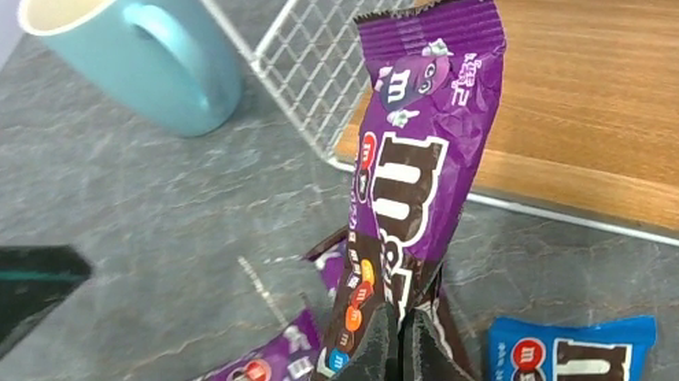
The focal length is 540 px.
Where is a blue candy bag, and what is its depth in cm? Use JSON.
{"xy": [549, 373], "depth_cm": 20.0}
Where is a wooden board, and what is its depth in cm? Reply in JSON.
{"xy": [678, 88], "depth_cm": 24.0}
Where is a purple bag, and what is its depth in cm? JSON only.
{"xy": [434, 55], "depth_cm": 14.1}
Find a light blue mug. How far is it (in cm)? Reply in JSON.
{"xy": [110, 6], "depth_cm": 25.9}
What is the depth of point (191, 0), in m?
0.297
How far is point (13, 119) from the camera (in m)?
0.445
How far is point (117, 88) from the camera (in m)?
0.303
